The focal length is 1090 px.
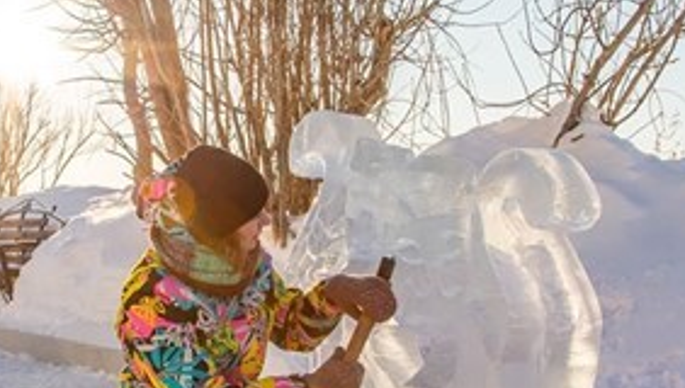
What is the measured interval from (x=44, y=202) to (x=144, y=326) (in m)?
15.9

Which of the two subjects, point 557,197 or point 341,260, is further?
point 341,260

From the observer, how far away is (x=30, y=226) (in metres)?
13.9

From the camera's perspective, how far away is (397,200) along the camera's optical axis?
313 cm

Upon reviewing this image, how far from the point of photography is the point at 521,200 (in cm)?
280

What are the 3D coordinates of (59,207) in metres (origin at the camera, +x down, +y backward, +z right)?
(0.22, -17.57, -4.61)

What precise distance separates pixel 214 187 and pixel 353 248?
0.74 meters

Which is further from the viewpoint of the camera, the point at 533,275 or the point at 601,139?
the point at 601,139

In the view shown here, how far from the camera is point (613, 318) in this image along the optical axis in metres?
5.06

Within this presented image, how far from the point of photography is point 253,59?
771 centimetres

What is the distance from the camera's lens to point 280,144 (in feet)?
26.1

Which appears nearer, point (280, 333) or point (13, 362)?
point (280, 333)

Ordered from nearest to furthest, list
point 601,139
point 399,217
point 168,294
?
1. point 168,294
2. point 399,217
3. point 601,139

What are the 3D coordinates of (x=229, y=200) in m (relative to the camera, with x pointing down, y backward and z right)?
(0.01, -2.60, -0.27)

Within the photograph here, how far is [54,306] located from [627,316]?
5.86 m

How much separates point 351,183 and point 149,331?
2.95ft

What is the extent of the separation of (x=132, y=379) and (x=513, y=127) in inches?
208

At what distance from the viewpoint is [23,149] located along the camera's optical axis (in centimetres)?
2526

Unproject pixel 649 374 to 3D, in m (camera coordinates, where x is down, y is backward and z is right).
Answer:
(0.74, -4.54, 1.25)

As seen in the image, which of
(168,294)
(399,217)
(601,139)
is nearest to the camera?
(168,294)

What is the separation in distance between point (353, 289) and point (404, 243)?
318mm

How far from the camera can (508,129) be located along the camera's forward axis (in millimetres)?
7658

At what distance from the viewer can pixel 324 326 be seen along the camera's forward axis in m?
2.96
